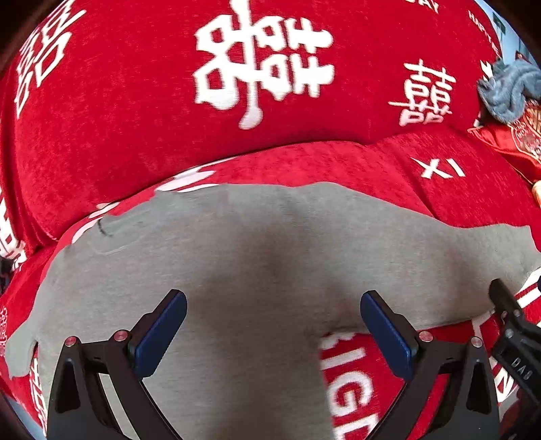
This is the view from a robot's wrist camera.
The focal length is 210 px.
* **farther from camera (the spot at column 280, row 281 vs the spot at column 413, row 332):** the spot at column 280, row 281
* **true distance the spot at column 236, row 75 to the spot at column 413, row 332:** 0.287 metres
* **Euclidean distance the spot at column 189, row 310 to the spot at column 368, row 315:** 0.136 metres
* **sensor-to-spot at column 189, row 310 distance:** 0.156 metres
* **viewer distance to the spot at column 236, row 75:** 0.200 metres
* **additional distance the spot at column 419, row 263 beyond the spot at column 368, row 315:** 0.062 metres
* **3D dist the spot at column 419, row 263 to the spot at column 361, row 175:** 0.142 metres
